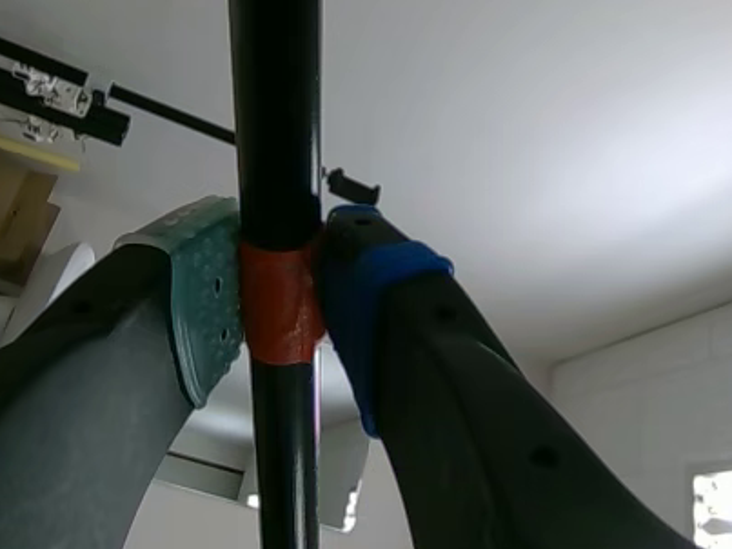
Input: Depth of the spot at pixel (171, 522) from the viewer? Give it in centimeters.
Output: Approximately 250.3 centimeters.
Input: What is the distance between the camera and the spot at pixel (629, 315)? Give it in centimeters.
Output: Approximately 243.2 centimeters.
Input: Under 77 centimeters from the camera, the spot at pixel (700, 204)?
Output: No.
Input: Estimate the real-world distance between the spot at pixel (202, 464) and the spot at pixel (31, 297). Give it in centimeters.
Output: Approximately 91.6 centimeters.
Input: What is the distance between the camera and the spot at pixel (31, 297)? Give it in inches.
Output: Approximately 80.4 inches.
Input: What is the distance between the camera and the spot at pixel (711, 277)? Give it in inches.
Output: Approximately 82.2 inches.
